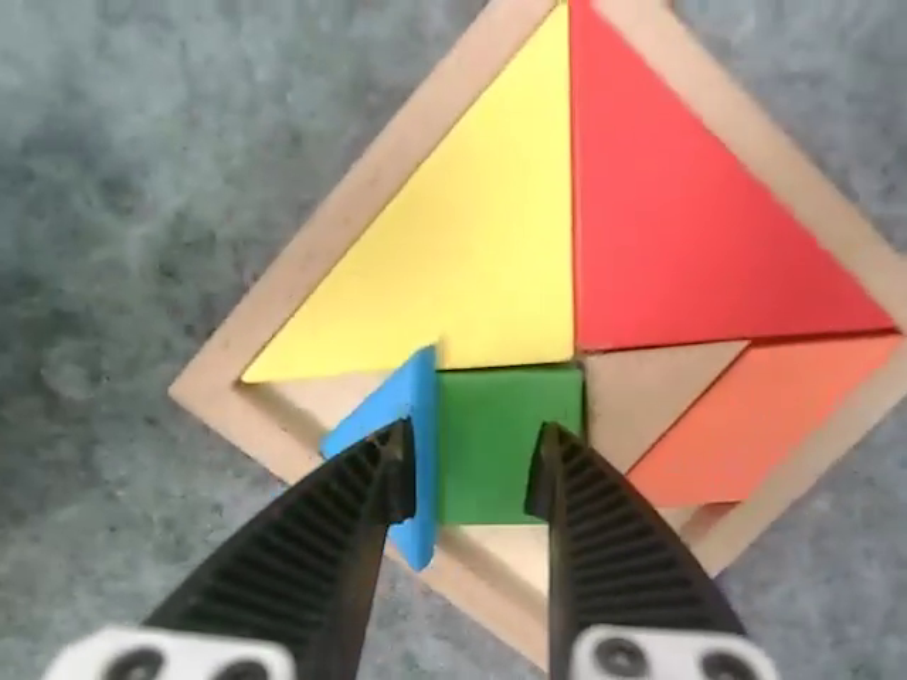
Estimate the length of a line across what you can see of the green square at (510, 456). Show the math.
Actual size ≈ 3.4 cm
Opposite edges: (510, 369), (510, 523)
Size in the image = 523 - 369 = 154 px
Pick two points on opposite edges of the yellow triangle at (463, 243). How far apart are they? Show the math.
Actual size ≈ 4.6 cm
Opposite edges: (402, 191), (572, 336)
Size in the image = √((572 - 402)² + (336 - 191)²) = 223 px
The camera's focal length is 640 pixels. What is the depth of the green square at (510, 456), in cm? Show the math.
Depth = focal length × actual size / size in the image = 640 × 3.4 / 154 = 14.1 cm
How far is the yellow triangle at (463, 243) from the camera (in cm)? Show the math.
Depth = focal length × actual size / size in the image = 640 × 4.6 / 223 = 13.2 cm
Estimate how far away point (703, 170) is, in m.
0.126
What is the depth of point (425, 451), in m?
0.131
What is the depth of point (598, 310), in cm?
13.2
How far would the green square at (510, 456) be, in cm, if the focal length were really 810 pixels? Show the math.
Depth = focal length × actual size / size in the image = 810 × 3.4 / 154 = 17.9 cm
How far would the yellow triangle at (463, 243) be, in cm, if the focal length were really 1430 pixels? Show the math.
Depth = focal length × actual size / size in the image = 1430 × 4.6 / 223 = 29.5 cm
